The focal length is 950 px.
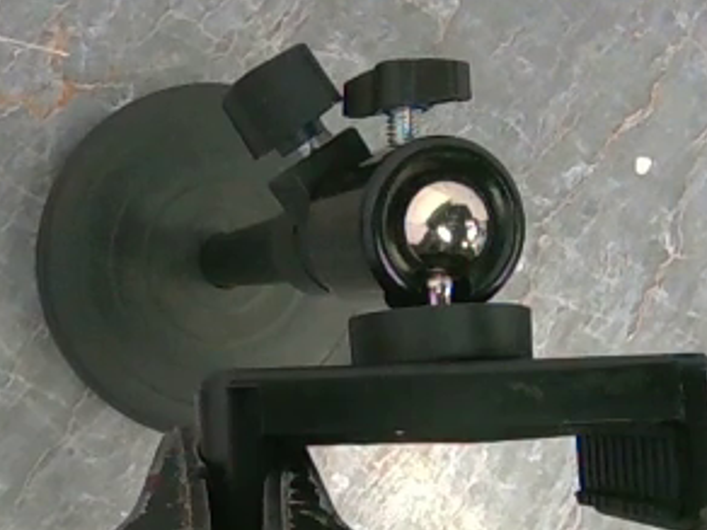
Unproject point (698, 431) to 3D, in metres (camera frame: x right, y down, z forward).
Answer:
(0.046, 0.023, 0.131)

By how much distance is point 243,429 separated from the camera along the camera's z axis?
0.397 ft

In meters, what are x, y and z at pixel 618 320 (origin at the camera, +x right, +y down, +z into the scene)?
(0.098, 0.021, 0.365)

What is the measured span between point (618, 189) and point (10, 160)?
0.22 meters

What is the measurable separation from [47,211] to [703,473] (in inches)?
8.53

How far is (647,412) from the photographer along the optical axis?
12.9 centimetres

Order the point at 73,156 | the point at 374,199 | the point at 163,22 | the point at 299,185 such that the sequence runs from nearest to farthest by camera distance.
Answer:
the point at 374,199 → the point at 299,185 → the point at 73,156 → the point at 163,22

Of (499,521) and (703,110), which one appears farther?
(703,110)

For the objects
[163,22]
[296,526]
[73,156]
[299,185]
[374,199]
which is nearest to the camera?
[296,526]

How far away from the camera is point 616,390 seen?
0.13m

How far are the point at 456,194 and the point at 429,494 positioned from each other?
0.687ft

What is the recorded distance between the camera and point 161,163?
0.30 metres

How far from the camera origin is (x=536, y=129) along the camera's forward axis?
1.180ft

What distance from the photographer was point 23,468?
28.3 centimetres

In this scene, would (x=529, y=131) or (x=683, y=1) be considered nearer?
(x=529, y=131)

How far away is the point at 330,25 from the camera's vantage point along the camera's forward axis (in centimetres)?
33.5

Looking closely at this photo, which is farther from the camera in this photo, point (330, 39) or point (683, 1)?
point (683, 1)

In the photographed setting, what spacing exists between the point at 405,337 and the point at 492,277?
0.02 metres

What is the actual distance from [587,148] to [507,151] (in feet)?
0.11

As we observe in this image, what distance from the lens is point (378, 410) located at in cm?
12.4

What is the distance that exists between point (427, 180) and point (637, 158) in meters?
0.25

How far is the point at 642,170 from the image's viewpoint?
0.37 m

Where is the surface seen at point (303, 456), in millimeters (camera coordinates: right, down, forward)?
(-7, 26, 128)
